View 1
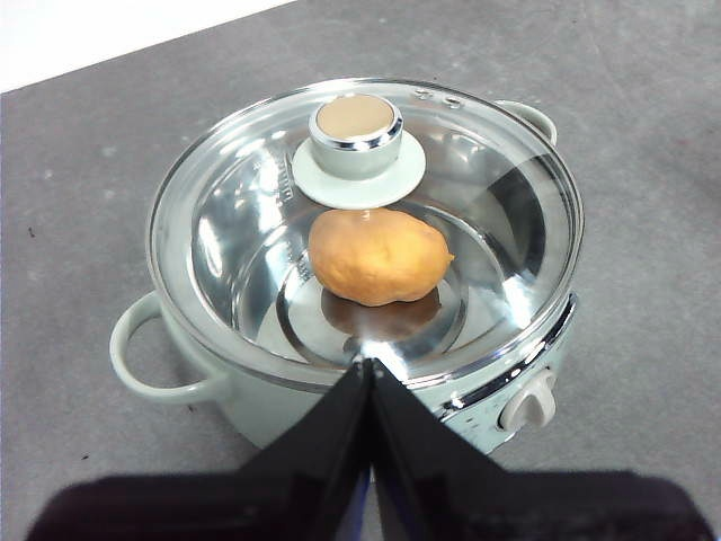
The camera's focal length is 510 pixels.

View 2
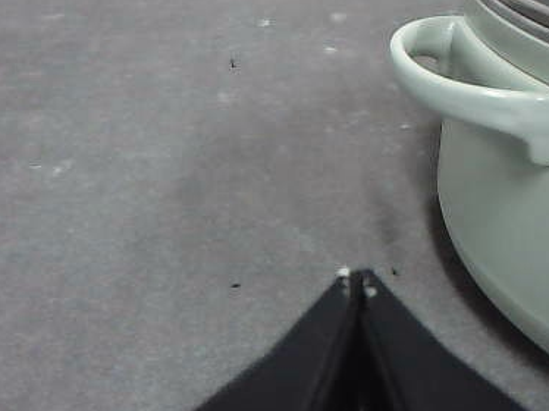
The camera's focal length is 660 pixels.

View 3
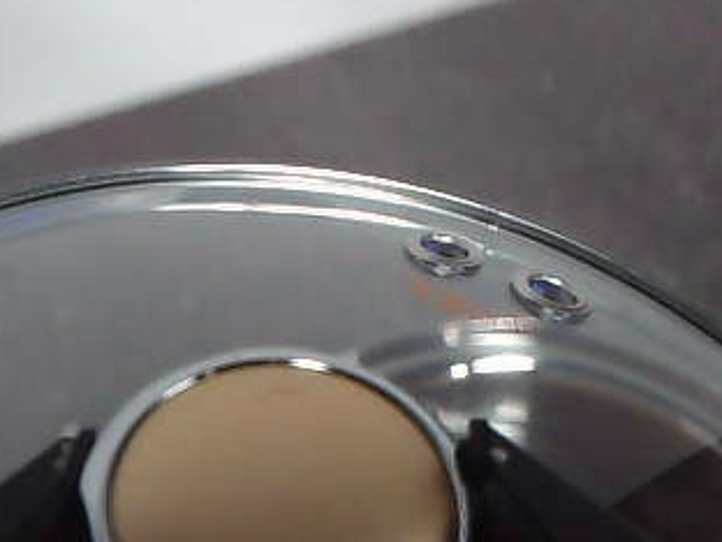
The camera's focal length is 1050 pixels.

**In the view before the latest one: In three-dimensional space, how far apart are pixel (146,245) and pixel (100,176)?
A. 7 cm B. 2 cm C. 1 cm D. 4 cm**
A

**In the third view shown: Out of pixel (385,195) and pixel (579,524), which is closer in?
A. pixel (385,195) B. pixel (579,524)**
B

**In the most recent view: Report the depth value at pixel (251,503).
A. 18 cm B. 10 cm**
B

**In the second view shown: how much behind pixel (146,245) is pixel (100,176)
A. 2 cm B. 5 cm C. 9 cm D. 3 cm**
B

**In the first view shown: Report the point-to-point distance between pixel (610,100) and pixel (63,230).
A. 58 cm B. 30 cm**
A

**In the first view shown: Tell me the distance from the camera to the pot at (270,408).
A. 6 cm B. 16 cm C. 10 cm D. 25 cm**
D

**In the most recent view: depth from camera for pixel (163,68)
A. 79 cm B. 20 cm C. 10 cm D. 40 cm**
A

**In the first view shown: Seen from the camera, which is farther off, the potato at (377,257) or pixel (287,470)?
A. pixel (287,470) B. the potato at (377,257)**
B

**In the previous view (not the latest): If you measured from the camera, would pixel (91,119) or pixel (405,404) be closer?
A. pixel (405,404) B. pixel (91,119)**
A

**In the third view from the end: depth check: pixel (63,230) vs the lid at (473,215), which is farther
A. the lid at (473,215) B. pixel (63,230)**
B

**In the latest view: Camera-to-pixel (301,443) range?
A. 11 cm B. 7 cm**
A

